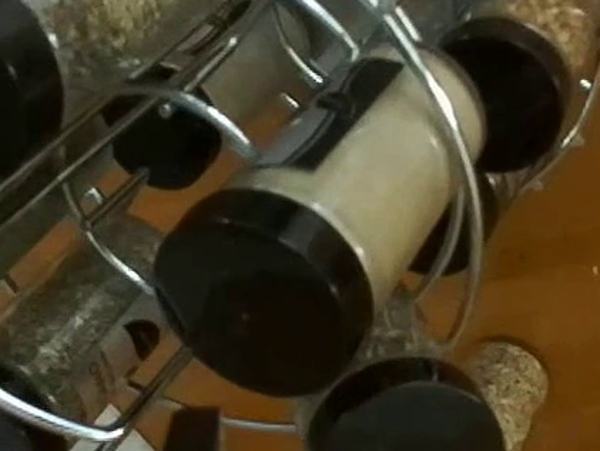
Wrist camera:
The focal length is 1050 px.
Could you estimate how far the spot at (238, 408) is from the camera, in inches?
=> 24.3 inches
How far into the scene is the spot at (563, 73), counting from the camera, in inches?
=> 11.9 inches
What's the straight distance from the spot at (12, 243) over to the spot at (94, 132), in inches?
=> 1.9 inches
For this image, is the spot at (248, 100) less than 40 inches away from the camera? Reply YES or NO.
=> YES
What's the 3D distance the spot at (26, 438) to the spot at (238, 408), in inches?
=> 14.9 inches
nearer the camera? the spot at (94, 132) or the spot at (26, 438)
=> the spot at (26, 438)
